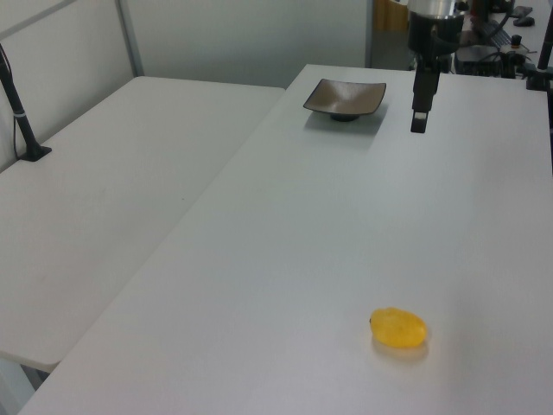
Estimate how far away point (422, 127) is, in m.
0.791
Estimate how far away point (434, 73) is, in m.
0.734
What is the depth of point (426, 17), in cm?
73.5
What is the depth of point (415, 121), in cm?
78.9
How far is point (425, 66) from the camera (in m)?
0.762
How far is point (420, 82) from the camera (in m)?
0.743
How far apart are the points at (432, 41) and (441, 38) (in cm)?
1.2
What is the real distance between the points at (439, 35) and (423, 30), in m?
0.022
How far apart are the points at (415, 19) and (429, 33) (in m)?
0.033
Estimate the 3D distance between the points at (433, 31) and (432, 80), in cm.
6.8
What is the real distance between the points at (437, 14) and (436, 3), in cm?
1.5
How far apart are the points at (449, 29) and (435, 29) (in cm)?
2.1
